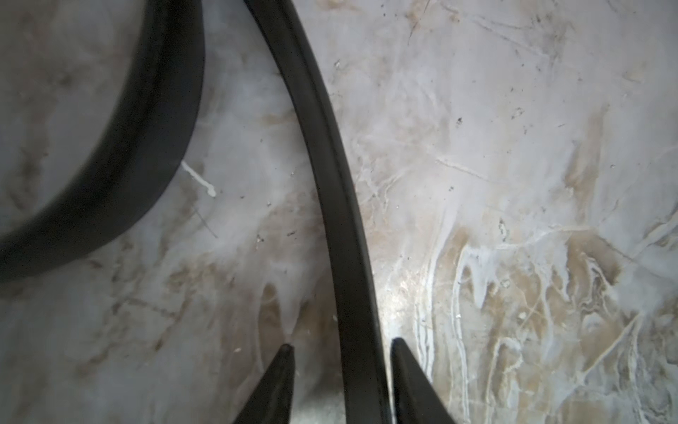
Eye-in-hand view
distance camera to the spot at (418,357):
110 mm
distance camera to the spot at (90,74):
81 mm
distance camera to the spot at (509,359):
123 mm
